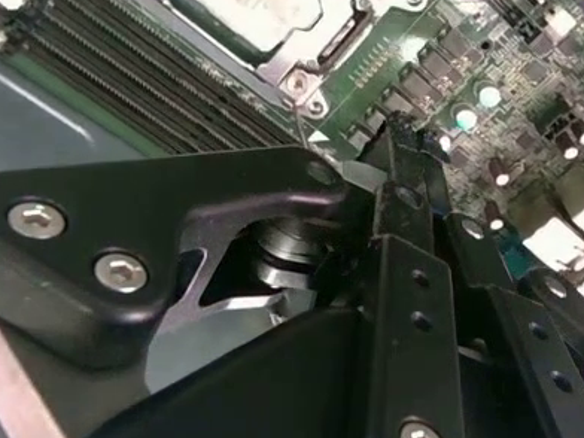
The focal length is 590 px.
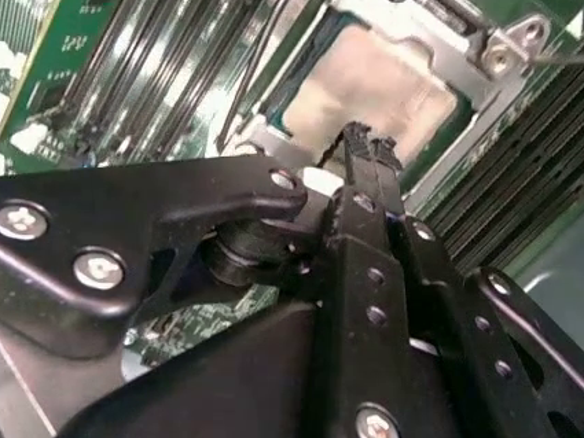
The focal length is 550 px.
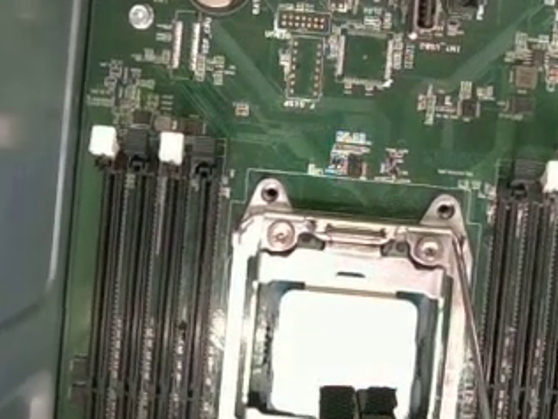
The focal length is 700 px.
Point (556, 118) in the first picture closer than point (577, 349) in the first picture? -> nope
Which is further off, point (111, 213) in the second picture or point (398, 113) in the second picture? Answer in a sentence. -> It would be point (398, 113) in the second picture.
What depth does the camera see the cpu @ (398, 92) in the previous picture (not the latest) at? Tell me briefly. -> 6.4 inches, roughly.
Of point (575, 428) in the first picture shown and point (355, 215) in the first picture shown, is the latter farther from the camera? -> yep
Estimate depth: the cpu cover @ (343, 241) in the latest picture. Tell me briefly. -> About 8.6 inches.
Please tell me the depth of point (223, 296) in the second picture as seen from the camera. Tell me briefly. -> About 4.2 inches.
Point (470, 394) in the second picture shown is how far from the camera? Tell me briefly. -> Roughly 3.1 inches from the viewpoint.
